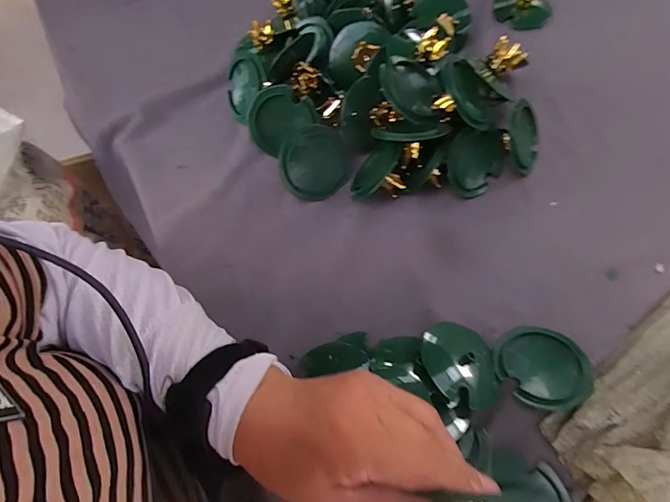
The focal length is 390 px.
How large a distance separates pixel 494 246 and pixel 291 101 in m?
0.26

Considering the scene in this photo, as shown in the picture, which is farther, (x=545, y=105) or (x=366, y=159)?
(x=545, y=105)

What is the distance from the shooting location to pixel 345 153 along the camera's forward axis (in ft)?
1.39

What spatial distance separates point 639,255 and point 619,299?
0.184ft

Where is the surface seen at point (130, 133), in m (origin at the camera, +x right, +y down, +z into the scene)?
(-0.255, -0.147, 0.498)

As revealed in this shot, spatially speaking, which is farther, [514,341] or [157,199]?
[157,199]

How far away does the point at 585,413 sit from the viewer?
0.31 m

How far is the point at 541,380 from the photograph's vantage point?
0.33m

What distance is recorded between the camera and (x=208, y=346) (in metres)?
0.26

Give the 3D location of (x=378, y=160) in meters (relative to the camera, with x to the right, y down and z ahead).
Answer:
(0.047, -0.097, 0.417)

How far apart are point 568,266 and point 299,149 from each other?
0.972 ft

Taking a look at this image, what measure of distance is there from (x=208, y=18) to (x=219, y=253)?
1.851ft

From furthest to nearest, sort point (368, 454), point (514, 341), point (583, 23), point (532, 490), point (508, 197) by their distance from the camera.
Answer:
1. point (583, 23)
2. point (508, 197)
3. point (514, 341)
4. point (532, 490)
5. point (368, 454)

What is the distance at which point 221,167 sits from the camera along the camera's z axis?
0.45 m

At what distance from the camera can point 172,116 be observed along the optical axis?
505 millimetres

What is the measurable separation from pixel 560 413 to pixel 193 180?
0.43 metres

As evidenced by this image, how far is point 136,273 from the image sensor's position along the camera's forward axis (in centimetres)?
30.4

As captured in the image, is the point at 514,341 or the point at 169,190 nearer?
the point at 514,341

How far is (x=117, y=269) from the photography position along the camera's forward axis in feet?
1.00

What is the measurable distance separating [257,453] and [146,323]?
0.11m

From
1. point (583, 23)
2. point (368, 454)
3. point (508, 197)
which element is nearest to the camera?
point (368, 454)

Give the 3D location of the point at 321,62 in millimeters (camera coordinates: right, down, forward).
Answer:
(-16, -229, 479)

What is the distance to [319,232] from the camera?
0.42 m
